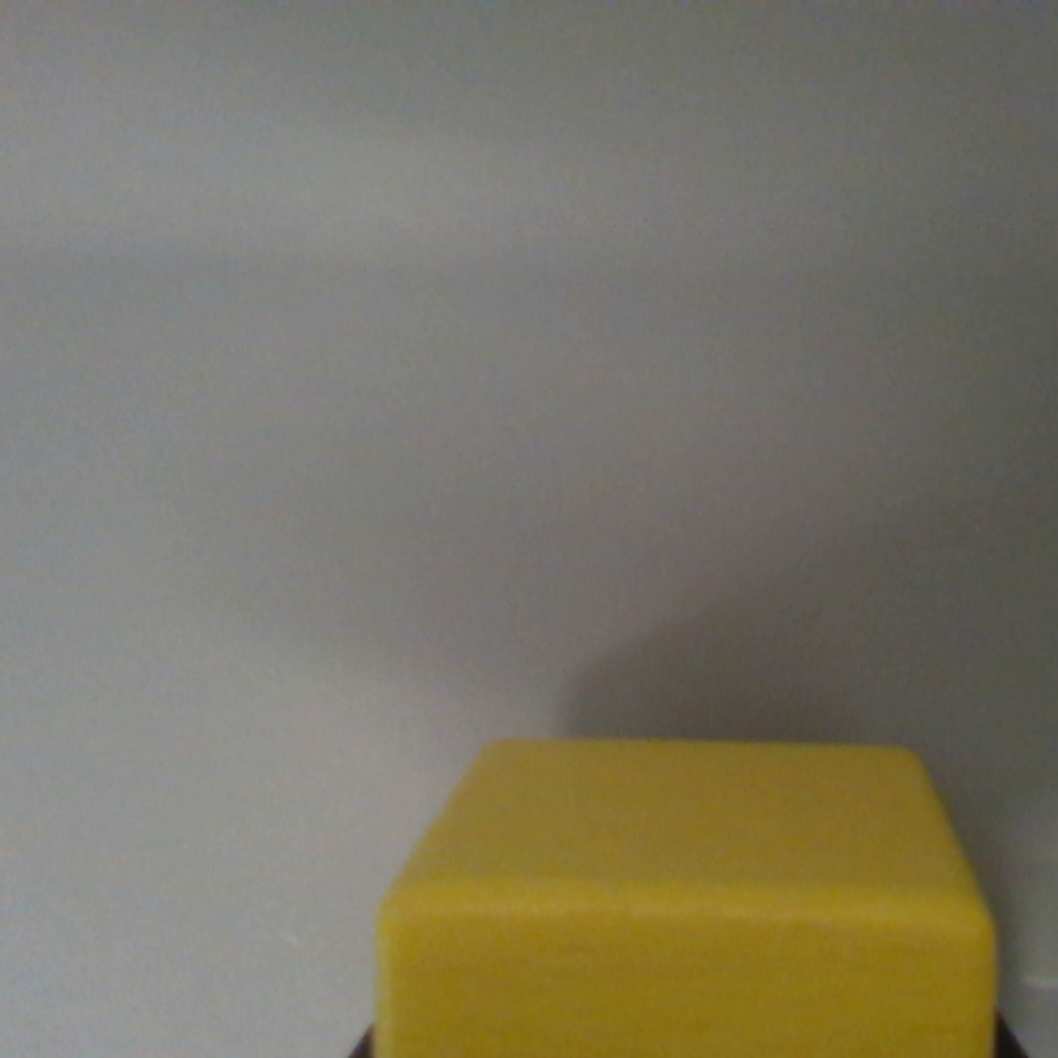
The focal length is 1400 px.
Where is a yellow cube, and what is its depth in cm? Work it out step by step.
Position in the image: (625, 923)
Edges: (379, 923), (990, 923)
Span in the image = 990 - 379 = 611 px
Actual span ≈ 4.2 cm
Distance = focal length · actual span / span in the image = 1400 · 4.2 / 611 = 9.6 cm
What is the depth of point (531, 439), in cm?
14.2
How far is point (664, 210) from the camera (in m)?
0.14
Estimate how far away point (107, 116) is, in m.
0.14
